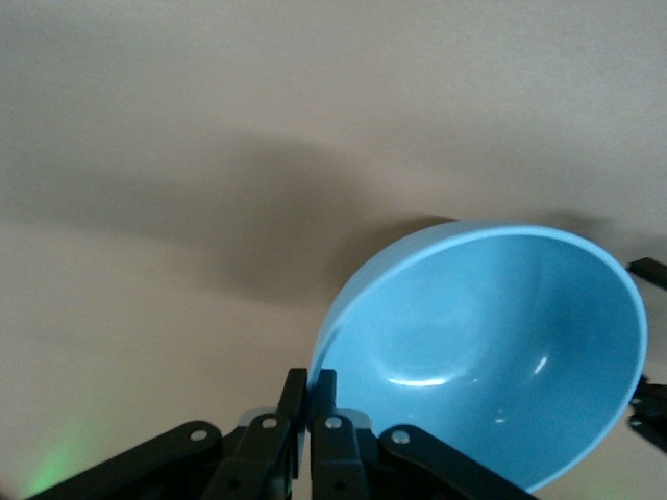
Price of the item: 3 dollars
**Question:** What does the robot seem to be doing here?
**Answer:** Holding a bowl by its rim

**Question:** From the camera, how far is pixel column 198, row 356? In cm, please. Number only.
**Answer:** 37.6

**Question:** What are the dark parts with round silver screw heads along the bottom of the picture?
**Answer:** They are the fingers of a robotic gripper.

**Question:** what depth is the blue bowl at pixel column 489, row 344 at
In cm, please. Number only.
**Answer:** 20.1

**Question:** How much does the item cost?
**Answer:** 3 dollars

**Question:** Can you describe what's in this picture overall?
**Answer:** A light blue bowl is tilted so its glossy inside is visible, with black gripper parts at the bottom of the view and more black parts at the right edge. Behind it is a plain, pale beige surface with soft shadows. A faint green glow shows in the lower left.

